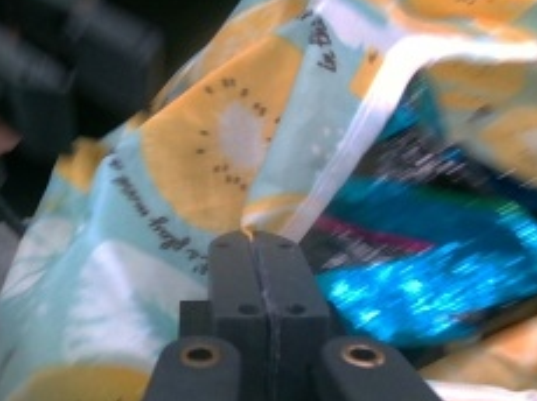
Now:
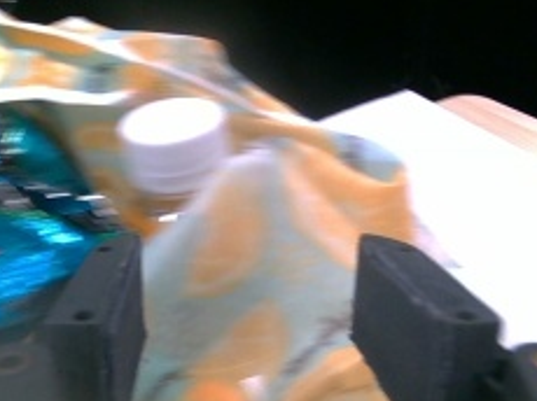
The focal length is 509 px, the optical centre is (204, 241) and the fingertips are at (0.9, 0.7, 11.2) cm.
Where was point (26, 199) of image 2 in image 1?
[489, 185]
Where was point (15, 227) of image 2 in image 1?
[471, 219]
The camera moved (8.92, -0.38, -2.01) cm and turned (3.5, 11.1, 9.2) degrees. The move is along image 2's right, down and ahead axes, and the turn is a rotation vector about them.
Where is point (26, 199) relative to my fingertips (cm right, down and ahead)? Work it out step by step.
Same point in image 1: (489, 185)
Lens distortion: small
With the camera's turn undone = (489, 185) rotated by (-3.5, -11.1, -9.2) degrees = (361, 186)
Shift in x = 361 - 26 = 335 px
Pixels from centre = 361 - 204 = 157 px
Depth = (focal length * move right - pixels from centre * move ahead) / shift = (509 * 8.92 - 157 * (-2.01)) / 335 = (4540.28 - (-315.57)) / 335 = 4855.85 / 335 = 14.5 cm
Right of the camera = (x - centre x) * depth / focal length = (26 - 204) * 14.5 / 509 = -5.1 cm
Down from the camera = (y - centre y) * depth / focal length = (199 - 241) * 14.5 / 509 = -1.2 cm
From the fingertips = (right, down, depth) - fingertips = (-5.1, -1.2, 14.5) - (0.9, 0.7, 11.2) = (-6.0, -1.9, 3.3) cm
Between the fingers? no
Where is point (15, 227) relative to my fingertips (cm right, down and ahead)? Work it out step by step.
Same point in image 1: (471, 219)
Lens distortion: small
With the camera's turn undone = (471, 219) rotated by (-3.5, -11.1, -9.2) degrees = (351, 219)
Shift in x = 351 - 15 = 336 px
Pixels from centre = 351 - 204 = 147 px
Depth = (focal length * move right - pixels from centre * move ahead) / shift = (509 * 8.92 - 147 * (-2.01)) / 336 = (4540.28 - (-295.47)) / 336 = 4835.75 / 336 = 14.4 cm
Right of the camera = (x - centre x) * depth / focal length = (15 - 204) * 14.4 / 509 = -5.3 cm
Down from the camera = (y - centre y) * depth / focal length = (227 - 241) * 14.4 / 509 = -0.4 cm
From the fingertips = (right, down, depth) - fingertips = (-5.3, -0.4, 14.4) - (0.9, 0.7, 11.2) = (-6.2, -1.1, 3.2) cm
Between the fingers? no
